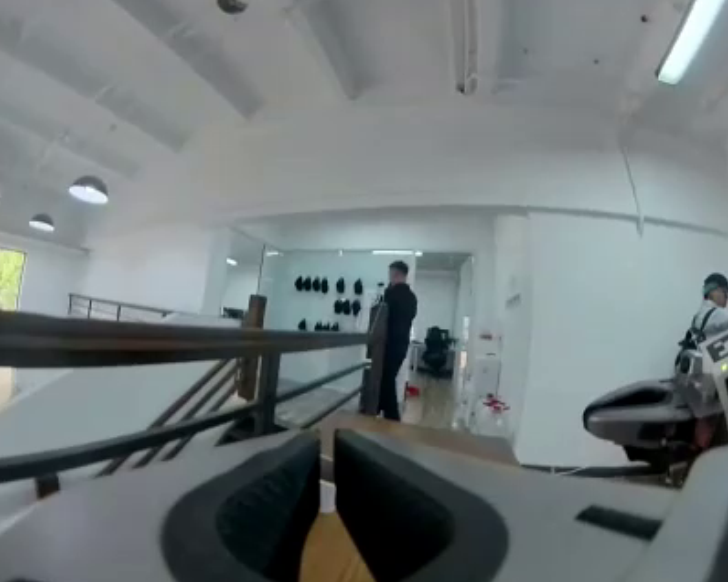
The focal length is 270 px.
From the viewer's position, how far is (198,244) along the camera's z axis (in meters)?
3.24

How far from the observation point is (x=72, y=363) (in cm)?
28.7

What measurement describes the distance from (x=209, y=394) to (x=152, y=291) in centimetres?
236.9

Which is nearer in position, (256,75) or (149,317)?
(256,75)

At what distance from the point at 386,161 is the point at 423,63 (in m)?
1.12

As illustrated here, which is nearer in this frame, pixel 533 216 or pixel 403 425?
pixel 403 425

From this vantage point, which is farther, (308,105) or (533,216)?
(308,105)

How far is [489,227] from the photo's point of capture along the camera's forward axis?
155.45 inches

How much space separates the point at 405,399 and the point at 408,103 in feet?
12.90

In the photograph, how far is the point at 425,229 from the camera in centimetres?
417.9

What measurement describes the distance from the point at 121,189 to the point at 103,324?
5946mm

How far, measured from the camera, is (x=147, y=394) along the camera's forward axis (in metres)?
1.68

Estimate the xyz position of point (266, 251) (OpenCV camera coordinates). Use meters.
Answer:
(-1.689, -0.696, 4.549)

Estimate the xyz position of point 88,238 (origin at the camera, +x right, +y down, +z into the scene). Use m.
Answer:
(-5.617, -1.133, 3.979)

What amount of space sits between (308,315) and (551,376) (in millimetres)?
3472

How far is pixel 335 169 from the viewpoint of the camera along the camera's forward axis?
2.70 m

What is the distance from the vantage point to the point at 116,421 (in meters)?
1.41

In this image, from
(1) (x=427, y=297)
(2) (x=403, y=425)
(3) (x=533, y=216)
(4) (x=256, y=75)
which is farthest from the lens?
(1) (x=427, y=297)

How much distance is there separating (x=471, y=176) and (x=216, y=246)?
318.9 cm

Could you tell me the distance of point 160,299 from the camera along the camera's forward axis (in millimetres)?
3366

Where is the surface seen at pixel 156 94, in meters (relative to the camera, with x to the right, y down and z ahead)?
(-2.535, -2.556, 2.451)

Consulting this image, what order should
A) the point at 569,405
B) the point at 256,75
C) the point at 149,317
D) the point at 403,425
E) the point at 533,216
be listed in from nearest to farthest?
1. the point at 403,425
2. the point at 569,405
3. the point at 533,216
4. the point at 256,75
5. the point at 149,317

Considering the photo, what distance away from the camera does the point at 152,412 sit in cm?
170.9
